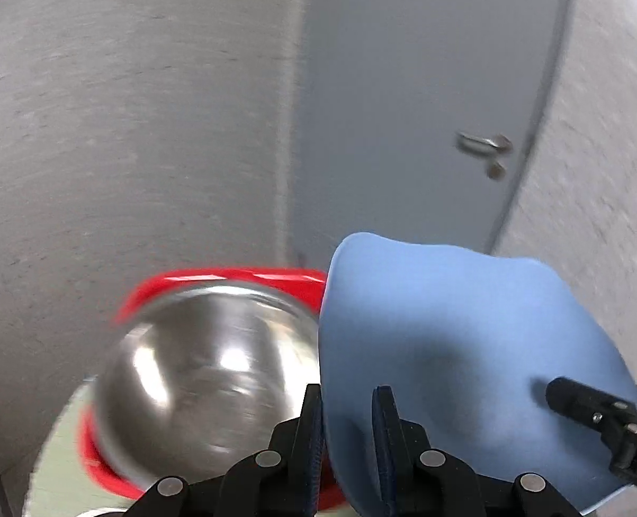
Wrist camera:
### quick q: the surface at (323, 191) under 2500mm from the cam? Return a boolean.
True

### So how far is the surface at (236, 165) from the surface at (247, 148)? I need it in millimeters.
71mm

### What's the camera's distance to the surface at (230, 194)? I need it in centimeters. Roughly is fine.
117cm

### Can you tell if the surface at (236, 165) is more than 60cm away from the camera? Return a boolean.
True

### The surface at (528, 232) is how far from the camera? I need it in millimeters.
653mm

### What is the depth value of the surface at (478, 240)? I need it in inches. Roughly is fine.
31in

